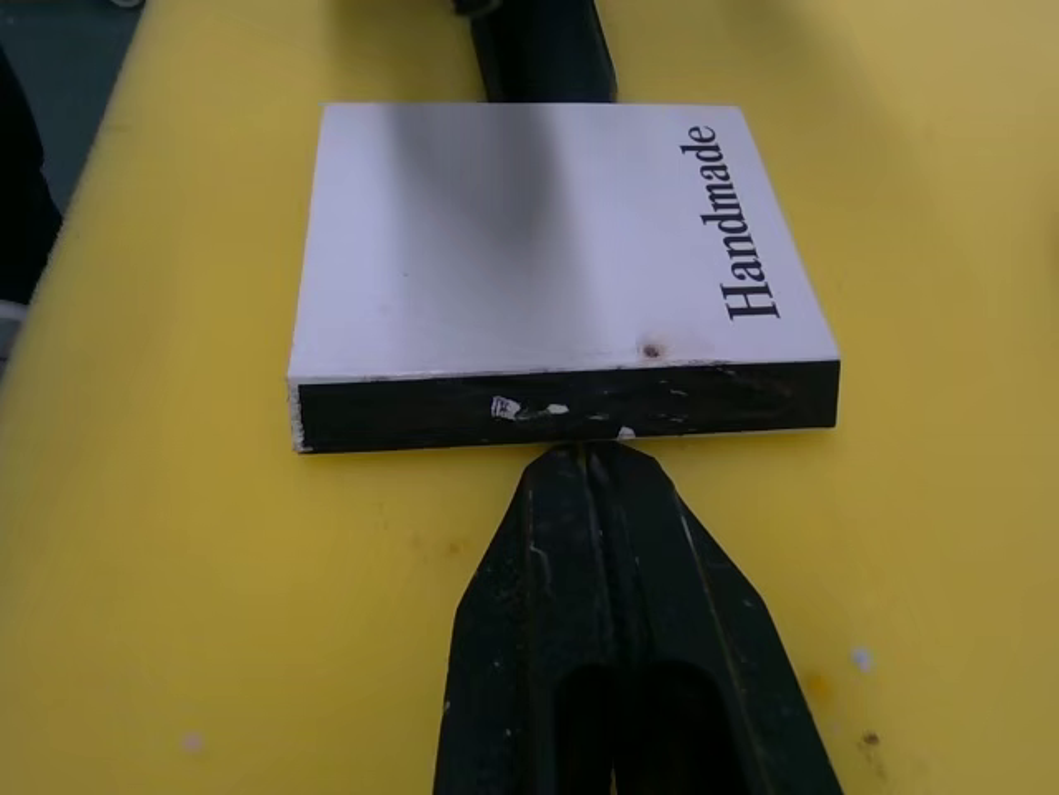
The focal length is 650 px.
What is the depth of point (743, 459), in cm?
10.1
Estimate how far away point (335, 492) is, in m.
0.094
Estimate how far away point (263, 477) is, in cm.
9.4
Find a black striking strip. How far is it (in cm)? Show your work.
Location: (712, 406)
Endpoints: (293, 419), (837, 393)
Apparent size = √((837 − 293)² + (419 − 393)²) = 545 px
Physical size ≈ 8.3 cm
Distance = focal length × physical size / apparent size = 650 × 8.3 / 545 = 9.9 cm
